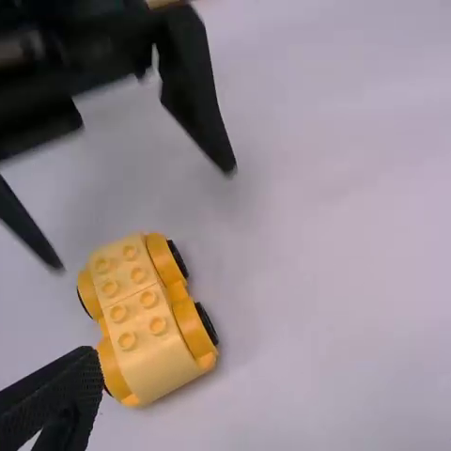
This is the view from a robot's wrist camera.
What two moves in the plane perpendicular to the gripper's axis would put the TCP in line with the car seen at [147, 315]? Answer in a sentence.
Move the gripper 2.6 inches to the left and 2.0 inches down.

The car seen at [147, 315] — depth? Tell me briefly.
The camera is 7.5 inches from the car seen at [147, 315].

